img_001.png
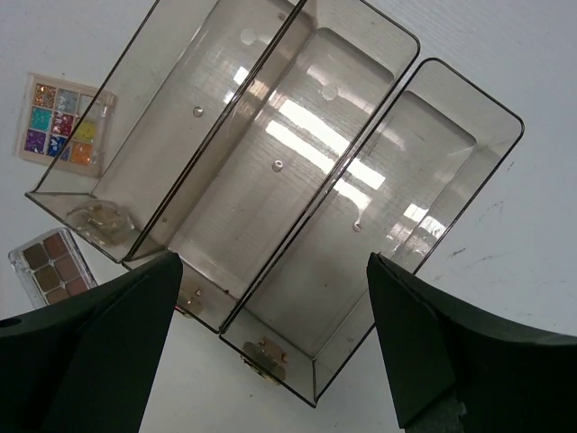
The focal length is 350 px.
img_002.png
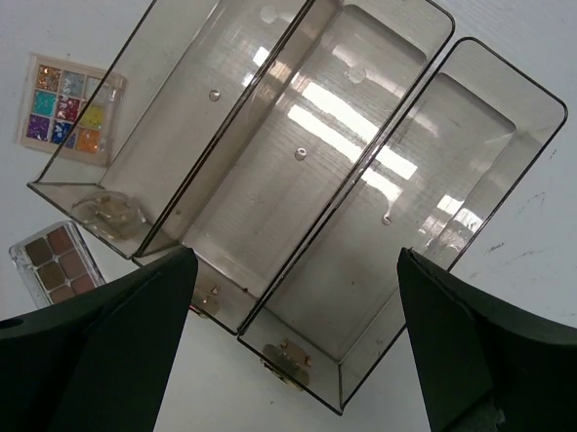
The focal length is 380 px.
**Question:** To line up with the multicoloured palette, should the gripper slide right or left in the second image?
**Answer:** left

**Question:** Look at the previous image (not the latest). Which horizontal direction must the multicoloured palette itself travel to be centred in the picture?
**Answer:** right

